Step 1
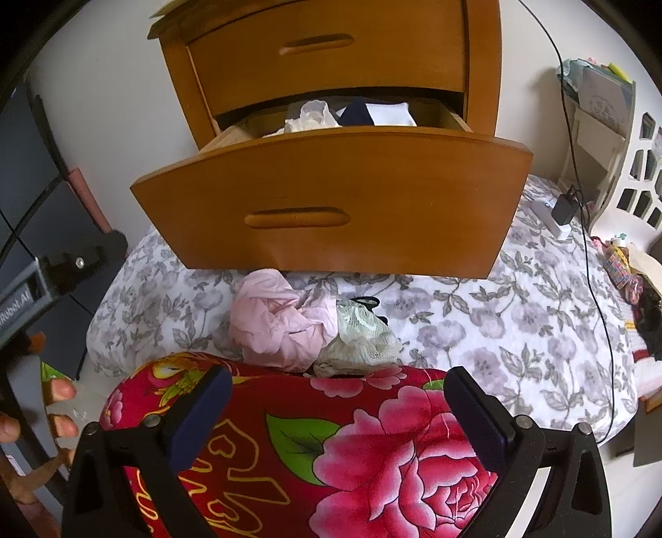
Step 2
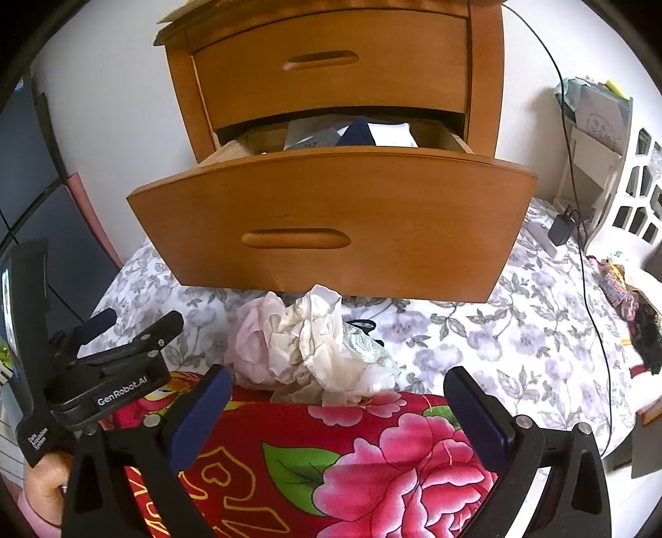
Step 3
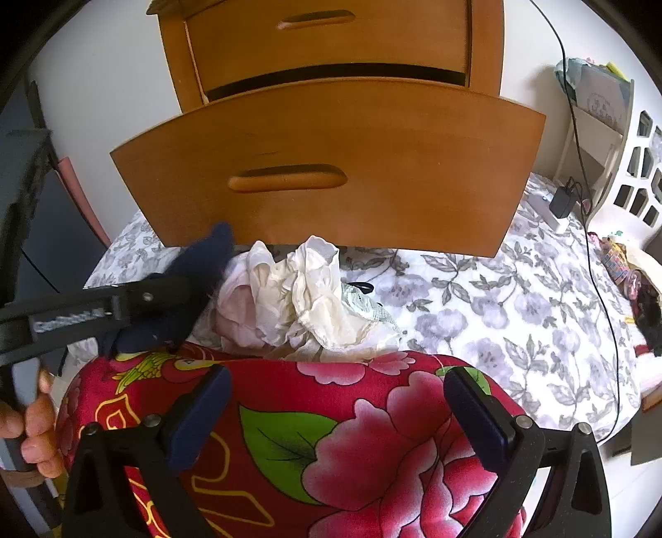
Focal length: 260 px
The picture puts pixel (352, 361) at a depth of 18 cm.
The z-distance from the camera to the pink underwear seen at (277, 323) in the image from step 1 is 24 cm.
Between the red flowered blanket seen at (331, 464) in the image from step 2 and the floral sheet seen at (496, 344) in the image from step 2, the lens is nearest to the red flowered blanket.
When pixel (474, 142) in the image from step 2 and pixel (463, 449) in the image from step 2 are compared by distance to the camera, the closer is pixel (463, 449) in the image from step 2.
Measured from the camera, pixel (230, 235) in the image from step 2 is 22 cm away.
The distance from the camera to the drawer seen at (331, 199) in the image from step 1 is 19 cm.
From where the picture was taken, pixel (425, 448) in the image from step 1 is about 12 cm away.
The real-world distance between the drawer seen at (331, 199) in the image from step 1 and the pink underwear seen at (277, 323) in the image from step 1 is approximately 13 cm.
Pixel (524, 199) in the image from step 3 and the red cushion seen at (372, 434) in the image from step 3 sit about 63 cm from each other.
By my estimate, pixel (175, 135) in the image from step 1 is 71 cm from the camera.
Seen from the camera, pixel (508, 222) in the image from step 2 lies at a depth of 16 cm.
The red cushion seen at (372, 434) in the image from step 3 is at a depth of 10 cm.
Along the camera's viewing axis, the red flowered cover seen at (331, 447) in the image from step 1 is 13 cm out.
